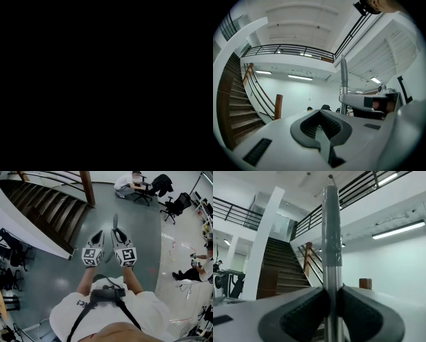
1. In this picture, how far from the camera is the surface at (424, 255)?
1.72 m.
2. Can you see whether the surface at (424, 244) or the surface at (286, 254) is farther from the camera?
The surface at (286, 254).
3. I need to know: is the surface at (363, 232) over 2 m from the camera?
Yes.
